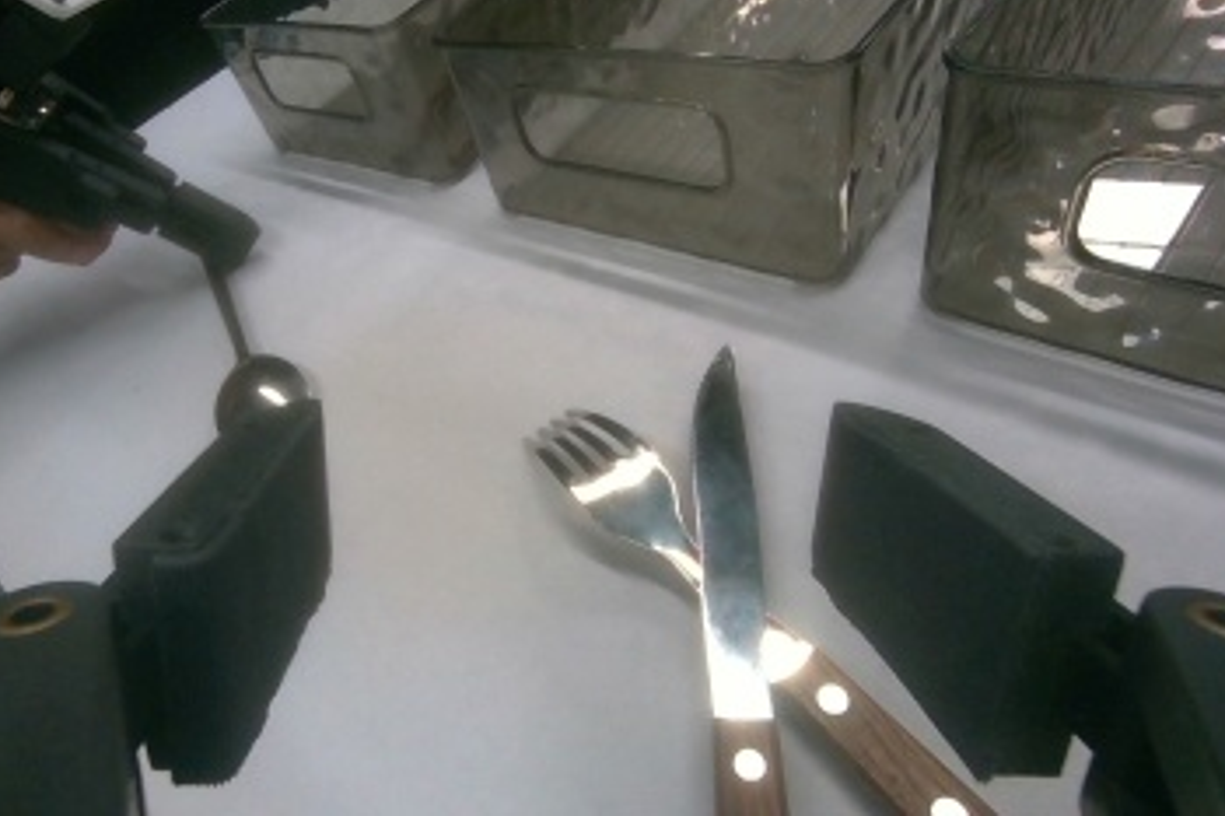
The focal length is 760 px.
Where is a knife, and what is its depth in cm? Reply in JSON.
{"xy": [733, 611], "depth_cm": 17.4}
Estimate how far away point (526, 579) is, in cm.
20.7
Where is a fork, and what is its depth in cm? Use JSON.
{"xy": [600, 457], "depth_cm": 20.9}
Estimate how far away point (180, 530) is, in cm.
6.9
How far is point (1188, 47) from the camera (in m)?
0.264
